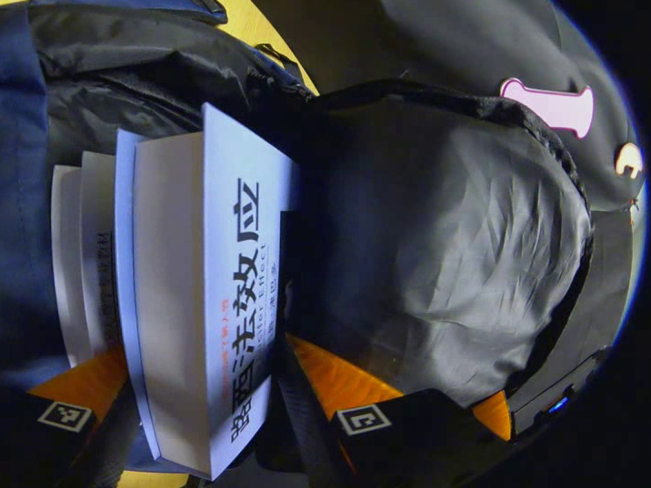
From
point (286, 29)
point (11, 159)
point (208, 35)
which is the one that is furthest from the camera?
point (286, 29)

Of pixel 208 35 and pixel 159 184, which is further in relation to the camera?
pixel 208 35

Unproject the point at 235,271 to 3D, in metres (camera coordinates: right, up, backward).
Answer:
(-0.025, -0.009, -0.078)

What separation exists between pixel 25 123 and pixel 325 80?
48.9 cm

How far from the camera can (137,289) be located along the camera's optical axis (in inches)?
2.54

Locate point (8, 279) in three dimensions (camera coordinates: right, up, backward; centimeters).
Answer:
(-12.9, -2.2, -6.5)

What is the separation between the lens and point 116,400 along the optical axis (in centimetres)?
5.7

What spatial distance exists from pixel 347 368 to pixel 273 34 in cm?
45.7

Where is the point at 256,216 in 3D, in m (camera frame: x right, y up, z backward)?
(-0.022, 0.010, -0.090)

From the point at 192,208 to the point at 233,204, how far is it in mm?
15

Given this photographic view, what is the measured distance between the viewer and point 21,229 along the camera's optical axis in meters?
0.068

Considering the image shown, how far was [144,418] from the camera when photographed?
70mm

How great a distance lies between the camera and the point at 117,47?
0.236 feet

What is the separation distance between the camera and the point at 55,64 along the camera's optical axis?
0.057 metres

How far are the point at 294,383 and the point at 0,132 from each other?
6.73 inches

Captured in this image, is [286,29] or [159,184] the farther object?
[286,29]

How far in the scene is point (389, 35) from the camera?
0.311 meters

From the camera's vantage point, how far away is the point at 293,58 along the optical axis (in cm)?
38.0

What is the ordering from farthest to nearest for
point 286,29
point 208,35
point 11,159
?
point 286,29
point 208,35
point 11,159

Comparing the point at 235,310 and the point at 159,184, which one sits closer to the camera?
the point at 159,184

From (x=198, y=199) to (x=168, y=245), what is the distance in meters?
0.016

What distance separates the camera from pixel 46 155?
7.6 cm

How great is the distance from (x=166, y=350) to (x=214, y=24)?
0.324m
